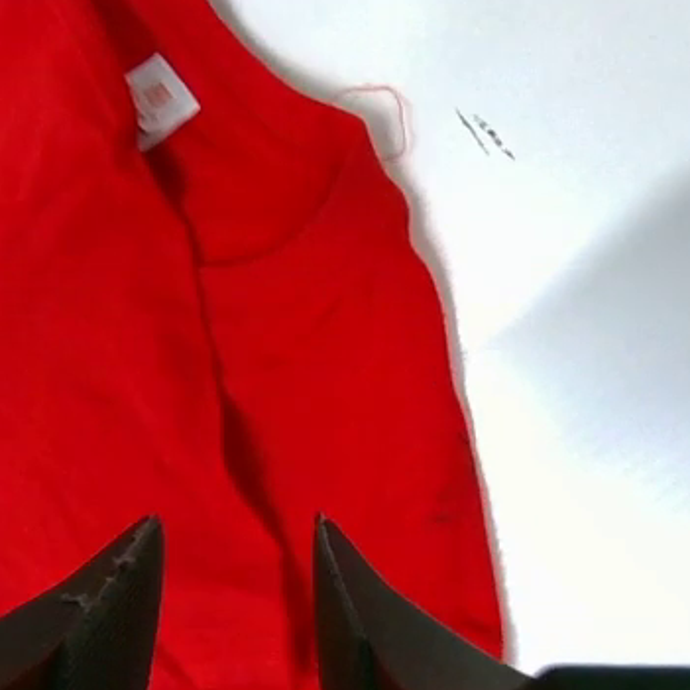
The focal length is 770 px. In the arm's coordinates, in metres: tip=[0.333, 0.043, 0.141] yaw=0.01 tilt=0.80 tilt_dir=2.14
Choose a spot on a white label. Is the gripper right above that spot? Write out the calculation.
White label: pixel (166, 101)
Where the gripper would land: (432, 427)
Error right in the picture ≈ -0.099 m
Error up in the picture ≈ 0.110 m
Picture right, in the arm's axes = (cos(yaw), sin(yaw)) = (cos(0.01), sin(0.01)) = (1.000, 0.010)
Picture up, in the arm's axes = (-sin(yaw), cos(yaw)) = (-0.010, 1.000)
Move = error right · picture right + error up · picture up = -0.099 · (1.000, 0.010) + 0.110 · (-0.010, 1.000) = (-0.100, 0.109) m
Target = tip + move = (0.333, 0.043) + (-0.100, 0.109) = (0.233, 0.152) m
Distance to move = √((-0.100)² + 0.109²) = 0.148 m
Lined up (within 0.02 m)? 0.148 ≥ 0.02, so no
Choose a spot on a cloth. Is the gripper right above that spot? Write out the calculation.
Cloth: pixel (44, 335)
Where the gripper would land: (432, 427)
Error right in the picture ≈ -0.161 m
Error up in the picture ≈ 0.025 m
Picture right, in the arm's axes = (cos(yaw), sin(yaw)) = (cos(0.01), sin(0.01)) = (1.000, 0.010)
Picture up, in the arm's axes = (-sin(yaw), cos(yaw)) = (-0.010, 1.000)
Move = error right · picture right + error up · picture up = -0.161 · (1.000, 0.010) + 0.025 · (-0.010, 1.000) = (-0.161, 0.023) m
Target = tip + move = (0.333, 0.043) + (-0.161, 0.023) = (0.172, 0.066) m
Distance to move = √((-0.161)² + 0.023²) = 0.163 m
Lined up (within 0.02 m)? 0.163 ≥ 0.02, so no
